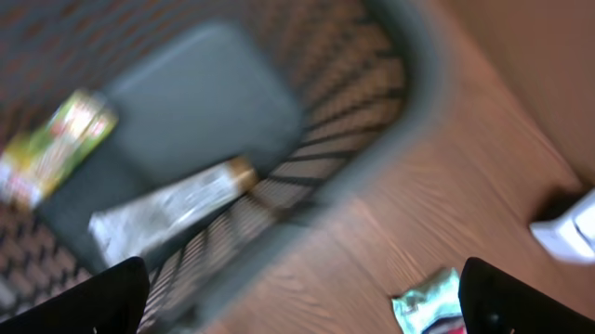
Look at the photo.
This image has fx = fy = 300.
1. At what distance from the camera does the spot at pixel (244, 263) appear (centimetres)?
19.4 cm
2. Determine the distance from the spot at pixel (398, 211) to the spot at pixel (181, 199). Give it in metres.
0.344 m
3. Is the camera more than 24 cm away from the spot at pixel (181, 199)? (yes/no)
yes
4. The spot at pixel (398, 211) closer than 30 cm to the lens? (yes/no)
no
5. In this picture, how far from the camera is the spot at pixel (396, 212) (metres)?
0.510 m
